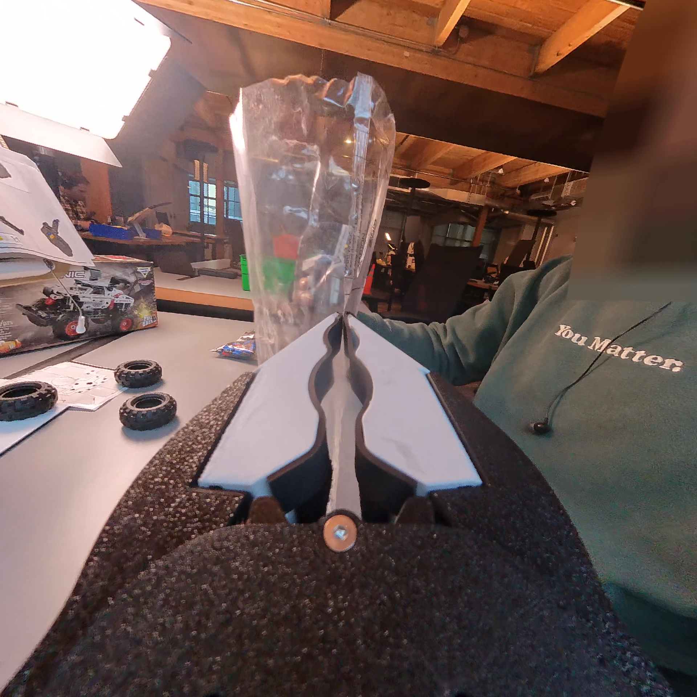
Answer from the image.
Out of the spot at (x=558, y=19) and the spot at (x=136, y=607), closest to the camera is the spot at (x=136, y=607).
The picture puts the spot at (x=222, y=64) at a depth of 3.42 m.
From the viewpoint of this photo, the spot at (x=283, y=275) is 0.15 m away.
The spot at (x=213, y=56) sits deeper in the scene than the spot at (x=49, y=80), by 2.89 m.
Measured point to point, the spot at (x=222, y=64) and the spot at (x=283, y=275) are 4.86 m apart.
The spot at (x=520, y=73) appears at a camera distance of 3.37 m.
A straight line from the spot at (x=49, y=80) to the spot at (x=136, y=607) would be 0.82 m long.
